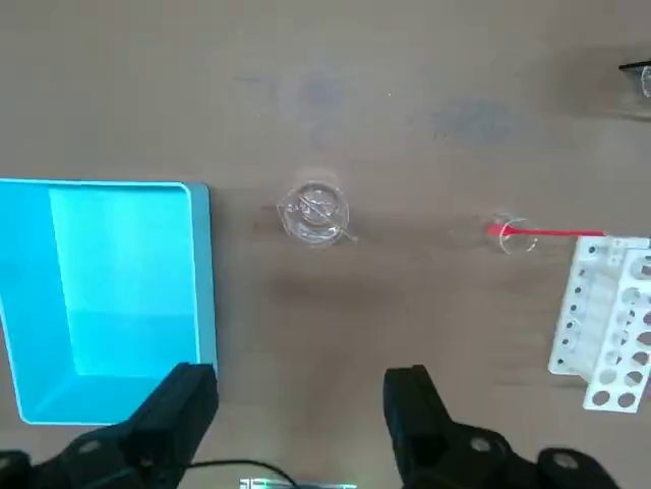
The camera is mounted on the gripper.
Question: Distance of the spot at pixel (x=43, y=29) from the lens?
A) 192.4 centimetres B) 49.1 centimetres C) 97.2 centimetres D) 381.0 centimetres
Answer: B

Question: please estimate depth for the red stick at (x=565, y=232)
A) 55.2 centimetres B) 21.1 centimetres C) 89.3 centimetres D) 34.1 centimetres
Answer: A

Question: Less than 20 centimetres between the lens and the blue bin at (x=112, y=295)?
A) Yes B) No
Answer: B

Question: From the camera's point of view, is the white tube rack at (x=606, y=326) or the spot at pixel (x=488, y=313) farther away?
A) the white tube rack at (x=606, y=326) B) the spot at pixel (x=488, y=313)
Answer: B

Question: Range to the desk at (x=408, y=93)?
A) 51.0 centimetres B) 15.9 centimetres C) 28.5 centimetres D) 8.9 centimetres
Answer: A

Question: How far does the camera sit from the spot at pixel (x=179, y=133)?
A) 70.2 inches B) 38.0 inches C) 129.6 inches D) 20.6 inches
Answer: D

